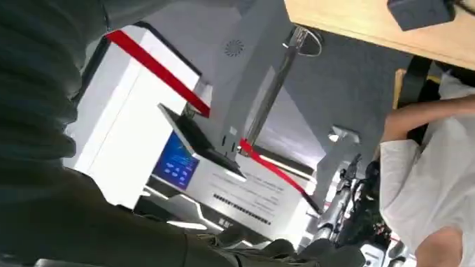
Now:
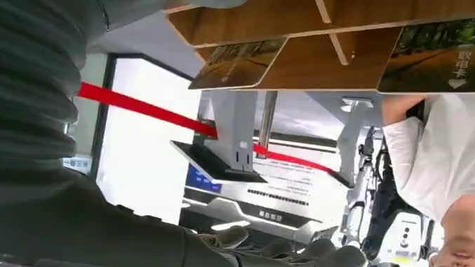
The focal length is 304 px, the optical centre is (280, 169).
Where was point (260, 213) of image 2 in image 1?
[220, 221]
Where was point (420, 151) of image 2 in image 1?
[412, 173]
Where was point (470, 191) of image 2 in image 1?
[452, 224]
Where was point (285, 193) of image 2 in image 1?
[250, 207]
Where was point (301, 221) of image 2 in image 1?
[258, 238]
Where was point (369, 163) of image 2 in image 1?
[347, 189]
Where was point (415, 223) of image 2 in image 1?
[377, 258]
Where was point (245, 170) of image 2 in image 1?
[227, 157]
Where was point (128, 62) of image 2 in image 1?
[132, 29]
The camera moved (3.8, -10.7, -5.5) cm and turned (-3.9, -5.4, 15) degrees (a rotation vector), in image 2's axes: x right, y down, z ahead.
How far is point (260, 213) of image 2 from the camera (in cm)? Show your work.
In image 1: (220, 221)
Lens distortion: small
With the camera's turn undone = (220, 221) rotated by (3.9, 5.4, -15) degrees = (262, 209)
Disparity in y = 209 - 213 = -4 px, too small to triangulate
Depth by eye ≈ 801.2 cm
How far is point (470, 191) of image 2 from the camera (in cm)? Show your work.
In image 1: (452, 224)
Lens distortion: small
With the camera's turn undone = (452, 224) rotated by (3.9, 5.4, -15) degrees = (497, 153)
Disparity in y = 153 - 191 = -38 px
Pixels from centre = 153 - 169 = -16 px
Depth = (focal length · move down - pixels from centre · move ahead) / disparity = (304 · (-10.7) - (-16) · (-5.5)) / (-38) = (-3252.8 - 88) / (-38) = -3340.8 / (-38) = 87.9 cm
